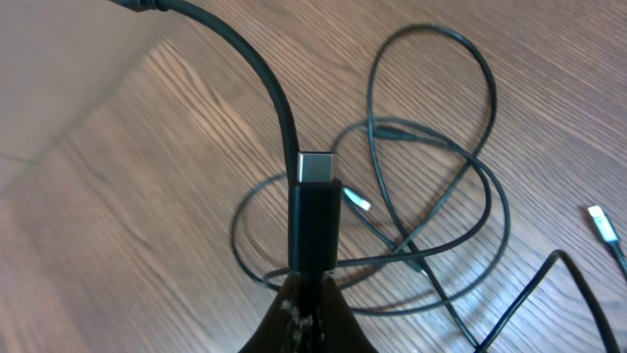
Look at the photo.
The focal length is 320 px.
> how far away is the point at 580,264 from the camera in this shot
Use meters.
0.260 m
> Who is nearer to the camera, the point at 223,89 or the point at 499,276?
the point at 499,276
> Please report the distance between the lens and the point at 120,288. Use meters.
0.336 m
> The point at 161,82 or the point at 415,182, farther from camera?
the point at 161,82
> How much distance separates the camera from the point at 244,331 (meters)?
0.302 m
> Could you work out the distance between the point at 223,89 and the point at 244,331 (meters)?
0.255 m
